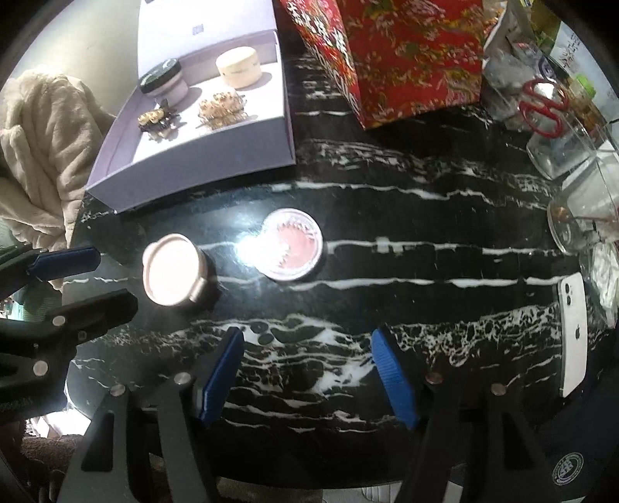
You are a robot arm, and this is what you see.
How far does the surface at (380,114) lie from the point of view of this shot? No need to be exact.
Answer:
191 millimeters from the camera.
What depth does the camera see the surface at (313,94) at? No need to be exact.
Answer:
About 227 millimeters.
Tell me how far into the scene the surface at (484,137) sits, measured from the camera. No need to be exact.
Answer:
199 millimeters, roughly.
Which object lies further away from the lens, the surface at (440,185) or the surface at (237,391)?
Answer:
The surface at (440,185) is further.
